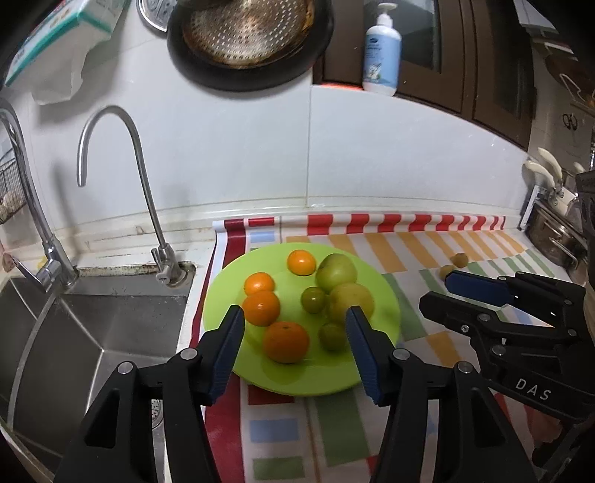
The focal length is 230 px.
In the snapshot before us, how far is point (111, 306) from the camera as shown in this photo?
0.876ft

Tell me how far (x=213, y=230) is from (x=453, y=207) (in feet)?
1.628

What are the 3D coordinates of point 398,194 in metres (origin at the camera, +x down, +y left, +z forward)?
(-0.110, -0.195, 0.389)

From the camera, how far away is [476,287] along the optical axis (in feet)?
0.404

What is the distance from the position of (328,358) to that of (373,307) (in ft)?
0.237

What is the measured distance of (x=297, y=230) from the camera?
0.386 meters

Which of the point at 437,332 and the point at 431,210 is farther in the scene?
the point at 431,210

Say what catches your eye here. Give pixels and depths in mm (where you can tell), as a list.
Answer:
- steel pot [554,230]
- dark pan [245,40]
- steel sink [93,327]
- tissue pack [63,33]
- lime-green plate [222,282]: 265 mm
- soap bottle [380,48]

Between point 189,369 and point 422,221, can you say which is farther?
point 422,221

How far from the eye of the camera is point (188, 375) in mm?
64

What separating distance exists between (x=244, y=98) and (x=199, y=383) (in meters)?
0.332

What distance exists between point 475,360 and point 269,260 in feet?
0.997

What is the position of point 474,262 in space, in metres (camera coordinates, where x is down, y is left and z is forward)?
(0.019, -0.341, 0.335)

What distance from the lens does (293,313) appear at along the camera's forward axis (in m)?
0.250

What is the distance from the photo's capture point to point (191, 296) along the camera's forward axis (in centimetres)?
27.7

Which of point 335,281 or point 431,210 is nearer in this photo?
point 335,281

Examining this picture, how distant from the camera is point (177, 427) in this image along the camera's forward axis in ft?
0.138

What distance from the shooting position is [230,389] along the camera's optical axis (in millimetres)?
179
